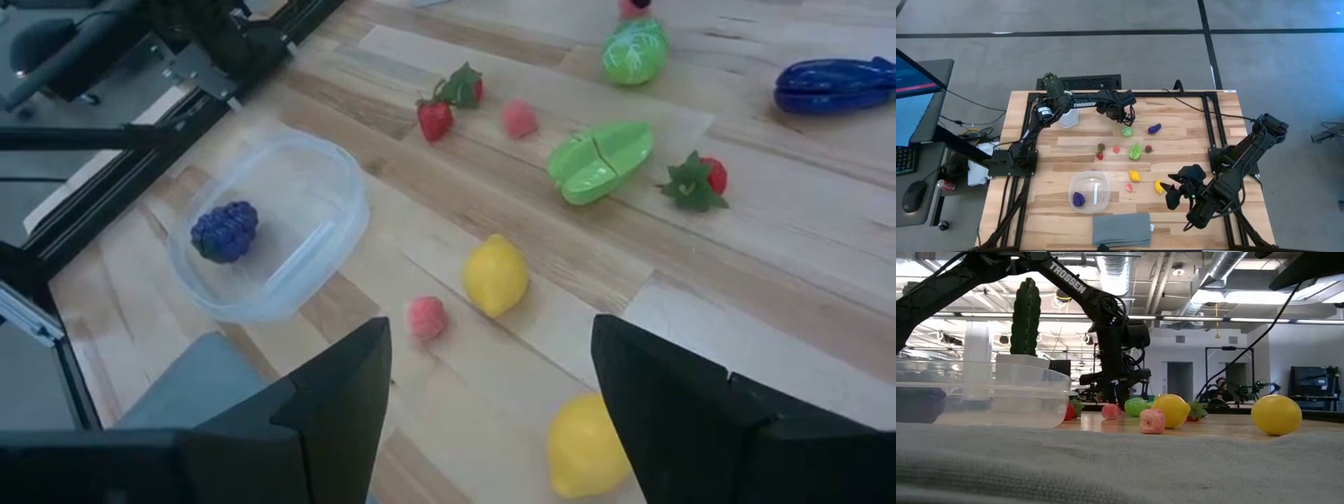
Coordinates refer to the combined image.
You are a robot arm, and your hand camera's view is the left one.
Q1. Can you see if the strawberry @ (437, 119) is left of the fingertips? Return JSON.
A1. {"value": true}

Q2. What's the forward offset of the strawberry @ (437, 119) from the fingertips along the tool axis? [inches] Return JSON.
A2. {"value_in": 13.0}

